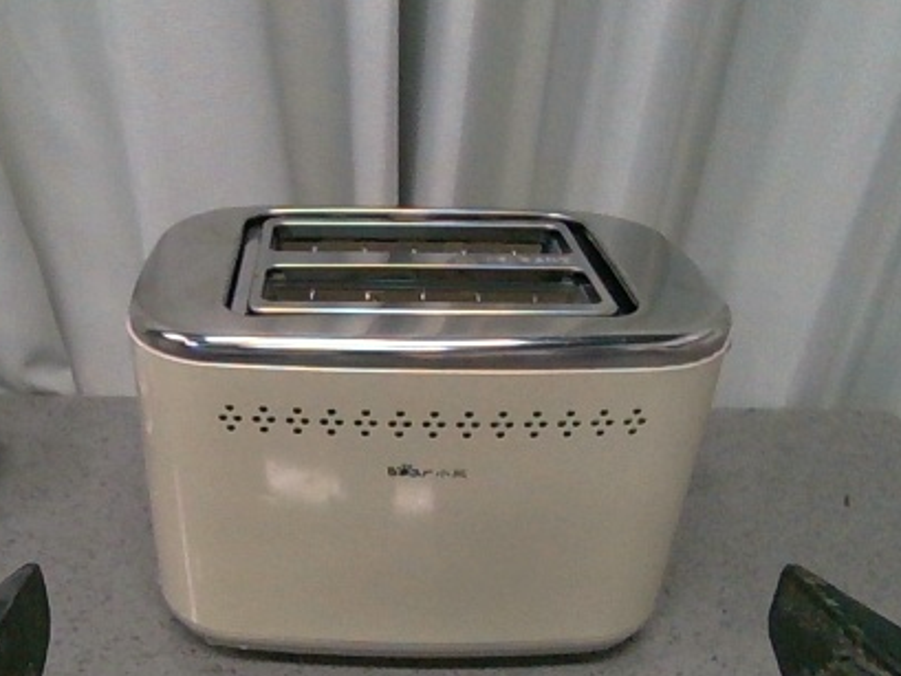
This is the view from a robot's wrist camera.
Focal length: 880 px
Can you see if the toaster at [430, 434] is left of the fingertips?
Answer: no
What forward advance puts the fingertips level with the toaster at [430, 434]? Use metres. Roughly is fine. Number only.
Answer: 0.22
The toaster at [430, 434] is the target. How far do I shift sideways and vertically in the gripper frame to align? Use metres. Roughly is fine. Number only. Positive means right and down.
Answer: (0.03, 0.12)
